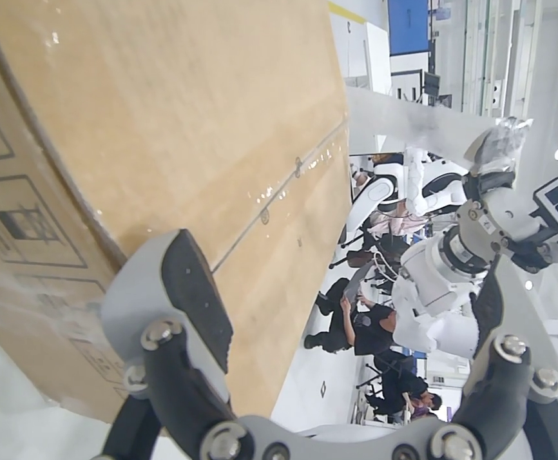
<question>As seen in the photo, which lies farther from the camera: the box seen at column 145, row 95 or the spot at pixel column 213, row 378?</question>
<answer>the box seen at column 145, row 95</answer>
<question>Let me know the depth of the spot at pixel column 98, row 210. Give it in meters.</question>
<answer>0.097 m</answer>
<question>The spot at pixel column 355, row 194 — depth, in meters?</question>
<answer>2.426 m</answer>
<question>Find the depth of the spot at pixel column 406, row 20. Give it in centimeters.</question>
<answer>532.7 cm</answer>
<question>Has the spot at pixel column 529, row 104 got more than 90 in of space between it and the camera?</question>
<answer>yes</answer>
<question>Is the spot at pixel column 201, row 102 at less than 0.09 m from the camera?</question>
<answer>no</answer>
